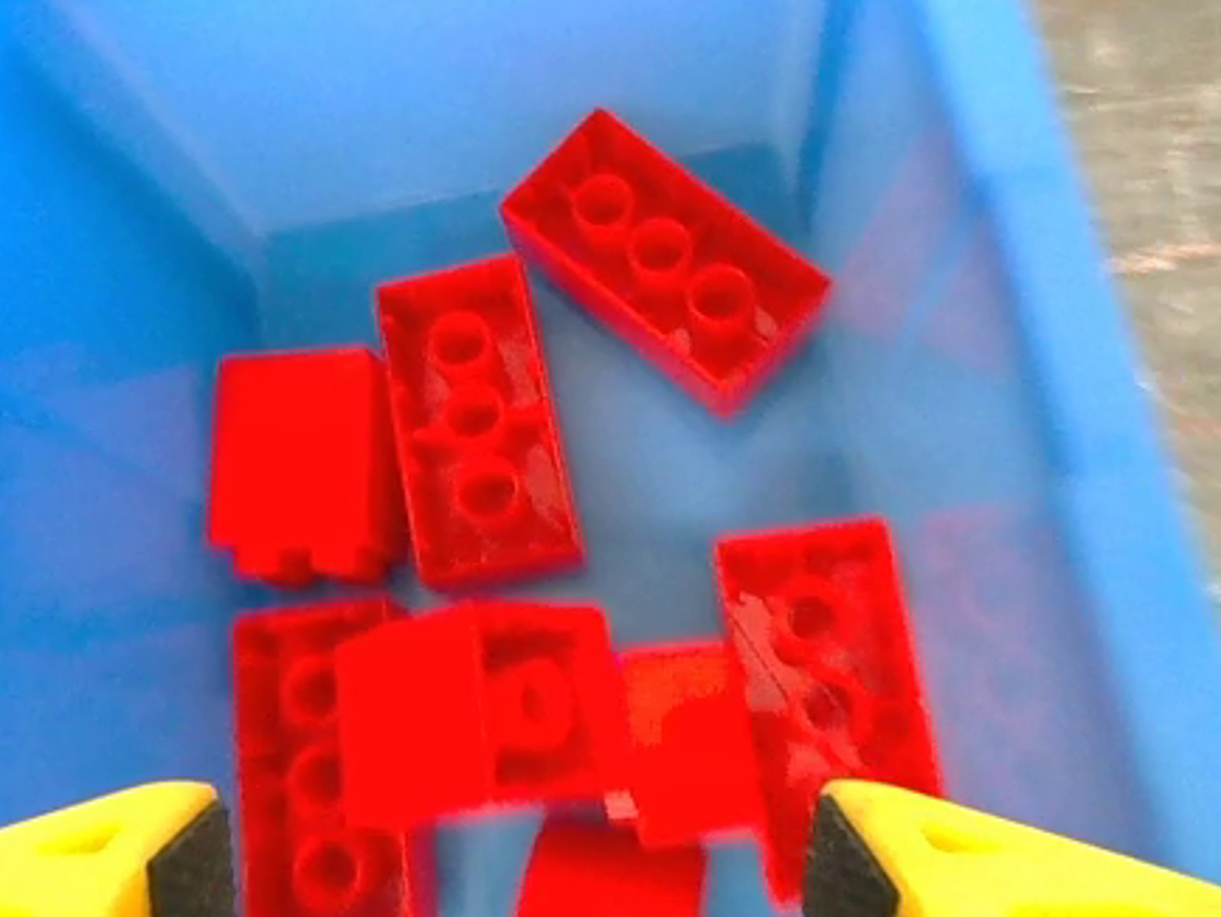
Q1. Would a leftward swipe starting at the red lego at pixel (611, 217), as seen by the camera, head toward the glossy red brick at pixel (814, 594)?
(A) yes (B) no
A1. (B)

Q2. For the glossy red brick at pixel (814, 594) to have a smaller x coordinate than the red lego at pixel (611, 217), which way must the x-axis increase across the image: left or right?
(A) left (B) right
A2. (A)

